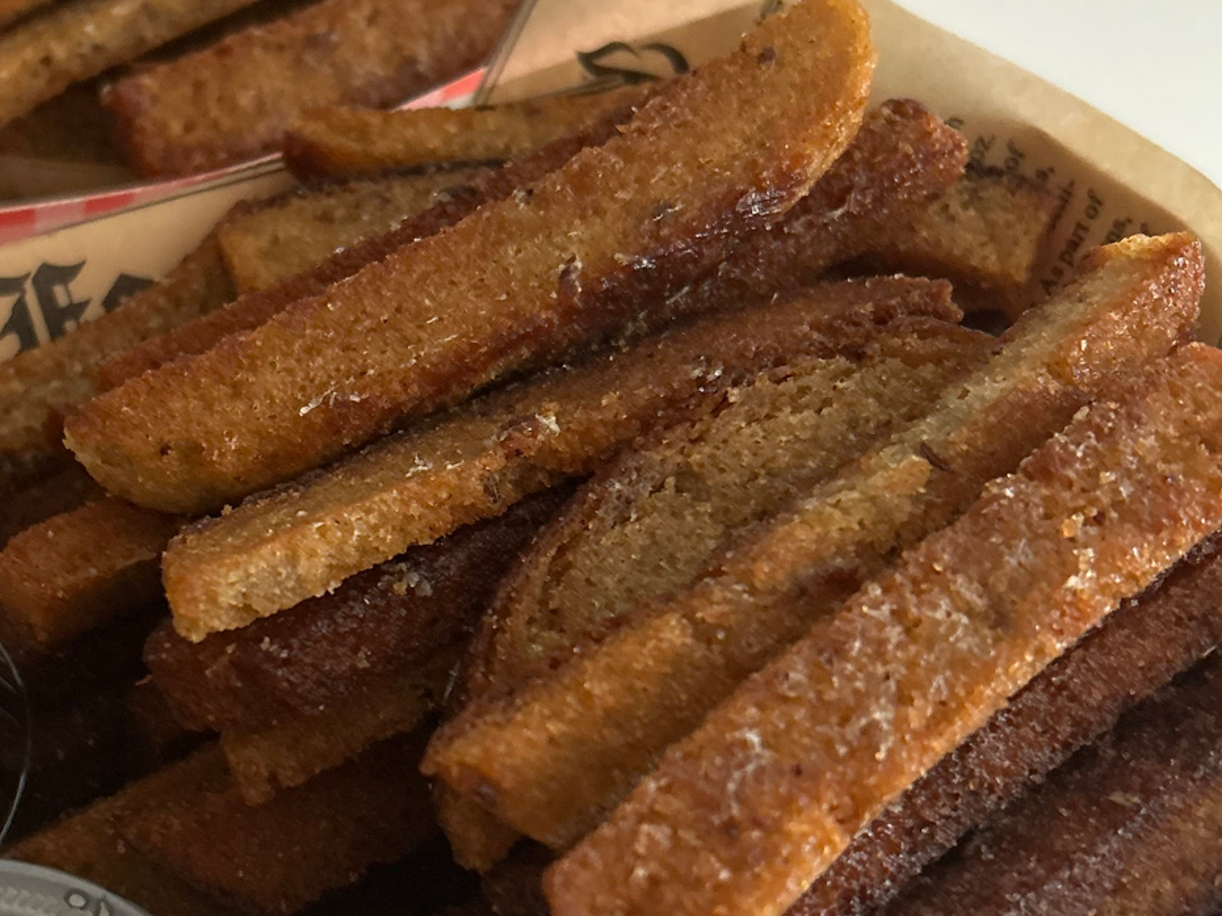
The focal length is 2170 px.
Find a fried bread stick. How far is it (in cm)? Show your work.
Pixel: (760, 264)
Opposite edges: (106, 365), (956, 163)
Size in the image = √((956 − 106)² + (365 − 163)²) = 874 px
Real size ≈ 9.9 cm
Distance = focal length × real size / size in the image = 2170 × 9.9 / 874 = 24.6 cm
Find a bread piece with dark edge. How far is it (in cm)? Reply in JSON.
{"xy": [889, 851], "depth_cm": 21.1}
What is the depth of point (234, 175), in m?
0.281
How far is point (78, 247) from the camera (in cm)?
28.0
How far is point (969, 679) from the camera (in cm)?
19.5
